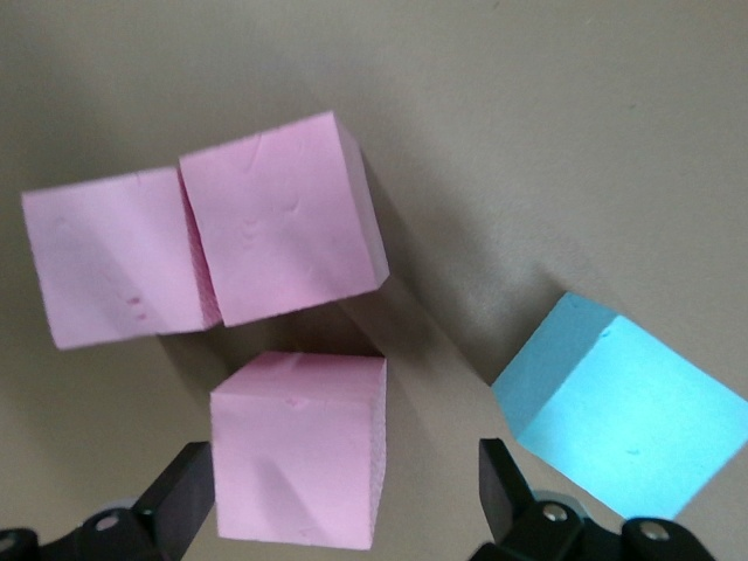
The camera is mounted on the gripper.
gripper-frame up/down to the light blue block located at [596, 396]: 2.2 centimeters up
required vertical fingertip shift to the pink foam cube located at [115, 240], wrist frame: 7.5 centimeters up
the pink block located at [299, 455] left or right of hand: left
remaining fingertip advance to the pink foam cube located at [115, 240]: 1.1 centimeters
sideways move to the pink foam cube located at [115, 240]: 8.6 centimeters left
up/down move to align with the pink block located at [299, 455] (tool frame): 0.3 centimeters down
